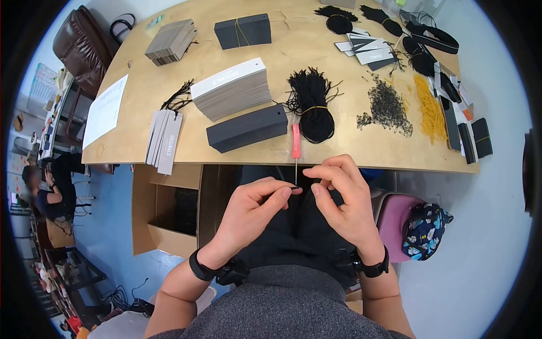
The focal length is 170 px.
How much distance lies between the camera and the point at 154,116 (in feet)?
1.04

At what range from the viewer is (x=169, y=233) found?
64.3cm

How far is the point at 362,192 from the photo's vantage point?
19.0cm

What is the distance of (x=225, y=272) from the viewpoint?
0.821 feet

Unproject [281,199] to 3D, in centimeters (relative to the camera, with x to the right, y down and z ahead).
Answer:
(1.2, 3.4, 22.5)

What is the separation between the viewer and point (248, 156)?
31.1 centimetres

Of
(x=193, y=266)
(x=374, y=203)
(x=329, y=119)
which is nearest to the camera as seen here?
(x=193, y=266)

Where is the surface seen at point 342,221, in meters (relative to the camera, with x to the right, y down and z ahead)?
(0.090, 0.061, 0.202)

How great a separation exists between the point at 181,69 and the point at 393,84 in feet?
1.78

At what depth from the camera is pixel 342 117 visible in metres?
0.31

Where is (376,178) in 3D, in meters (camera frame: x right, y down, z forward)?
(0.598, 0.030, 0.871)

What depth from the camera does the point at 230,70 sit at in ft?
0.78

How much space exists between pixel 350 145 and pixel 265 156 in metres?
0.16

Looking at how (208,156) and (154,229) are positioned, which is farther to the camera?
(154,229)

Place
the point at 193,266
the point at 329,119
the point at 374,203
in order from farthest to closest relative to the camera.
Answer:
the point at 374,203
the point at 329,119
the point at 193,266

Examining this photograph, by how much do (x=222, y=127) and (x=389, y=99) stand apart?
363 millimetres

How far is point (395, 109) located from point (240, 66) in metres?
0.34

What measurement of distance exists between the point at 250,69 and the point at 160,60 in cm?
32.4

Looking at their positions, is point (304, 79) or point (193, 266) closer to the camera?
point (193, 266)

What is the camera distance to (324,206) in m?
0.21

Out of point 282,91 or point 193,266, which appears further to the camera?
point 282,91

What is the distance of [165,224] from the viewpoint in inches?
31.34

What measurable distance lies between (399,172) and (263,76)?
1041 mm
